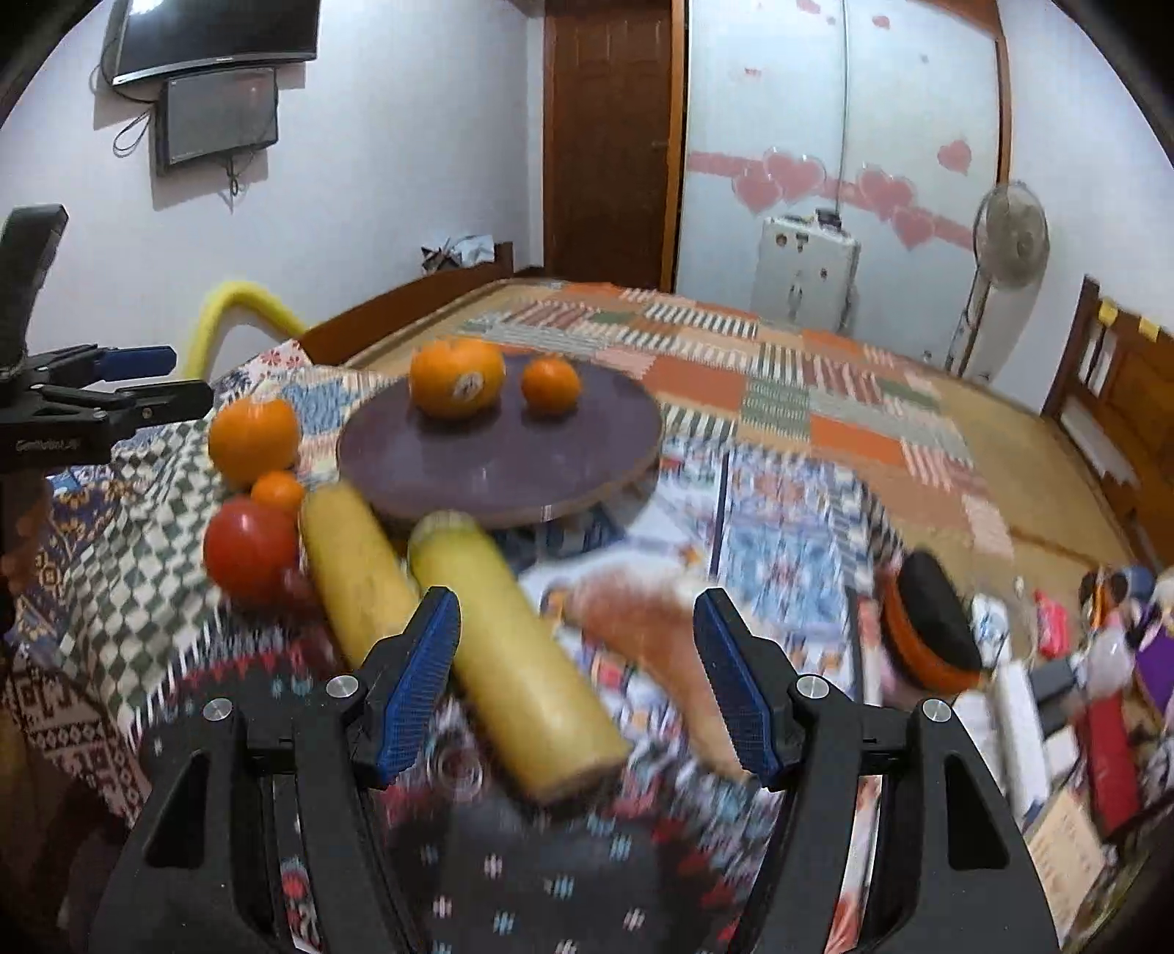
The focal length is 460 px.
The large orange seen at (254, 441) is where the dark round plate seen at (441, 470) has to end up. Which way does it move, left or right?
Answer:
Left
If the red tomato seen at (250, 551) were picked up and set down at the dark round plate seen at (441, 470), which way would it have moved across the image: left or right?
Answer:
Right
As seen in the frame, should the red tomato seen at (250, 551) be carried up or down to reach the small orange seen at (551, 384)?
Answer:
Up
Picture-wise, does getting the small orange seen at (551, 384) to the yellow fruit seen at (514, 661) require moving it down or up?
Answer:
Down
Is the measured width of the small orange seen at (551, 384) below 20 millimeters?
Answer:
No
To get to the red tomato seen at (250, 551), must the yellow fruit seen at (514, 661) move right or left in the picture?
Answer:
Left
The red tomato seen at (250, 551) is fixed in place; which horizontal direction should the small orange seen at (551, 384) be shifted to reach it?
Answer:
Left
